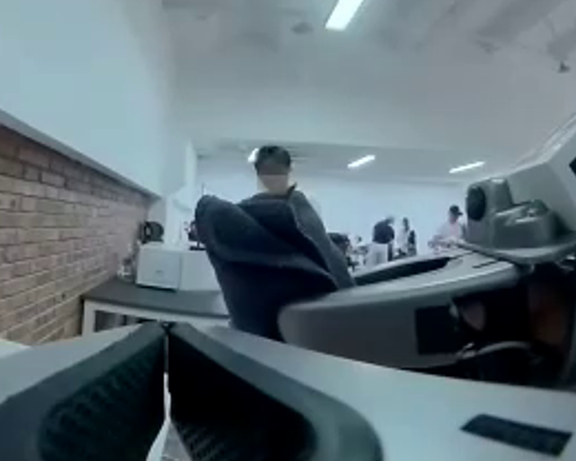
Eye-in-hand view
Please identify which of the surface at (x=342, y=23) and the surface at (x=331, y=329) is nearest the camera.
The surface at (x=331, y=329)

Roughly how far is the surface at (x=187, y=58) from the surface at (x=397, y=187) in the actual scene? I need it in m.
3.53 m

Along the optical axis, what's the offset from the surface at (x=158, y=103) to the surface at (x=187, y=58)? I need it in m.
0.71 m

How far into the scene is the surface at (x=340, y=335), counting from the camera? I need it in m.
0.15 m

